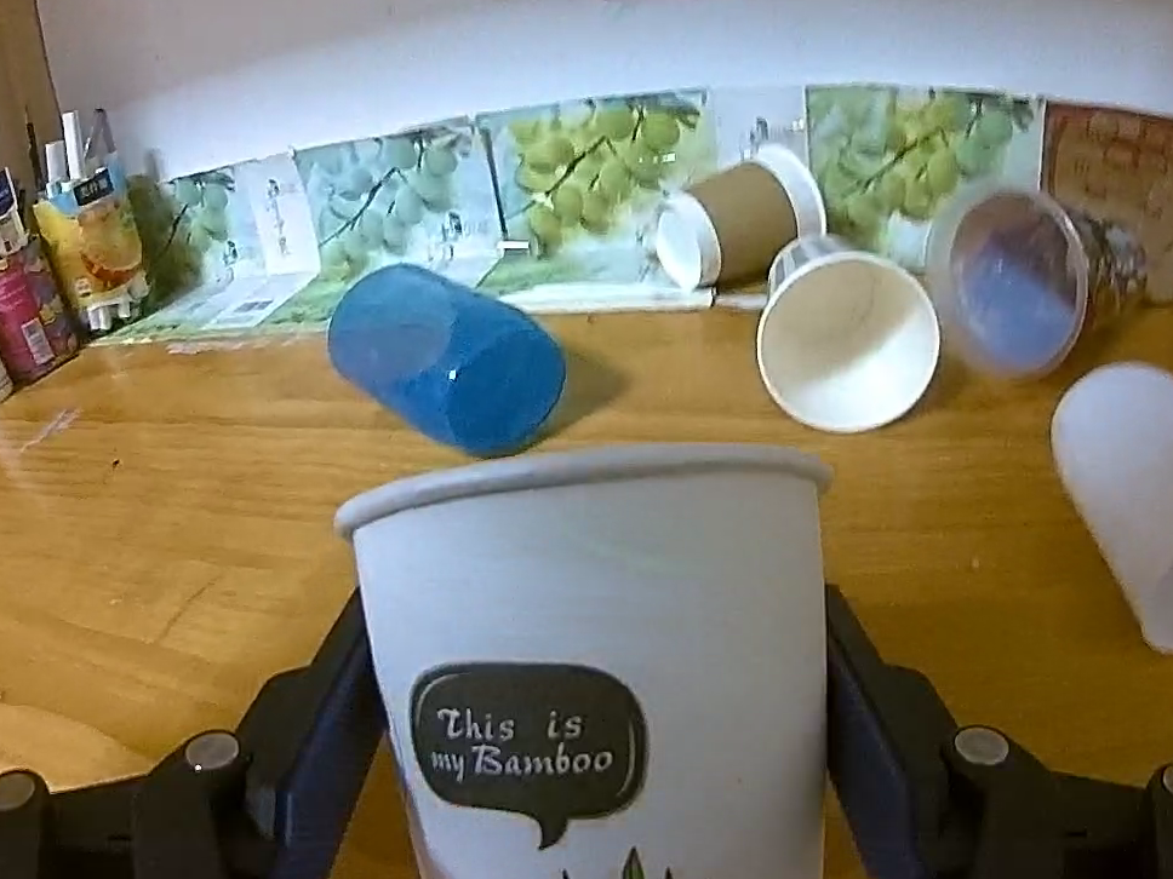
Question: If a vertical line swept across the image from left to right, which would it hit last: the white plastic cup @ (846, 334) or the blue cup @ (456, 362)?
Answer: The white plastic cup.

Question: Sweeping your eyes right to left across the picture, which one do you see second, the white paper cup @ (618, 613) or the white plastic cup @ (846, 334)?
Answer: The white paper cup.

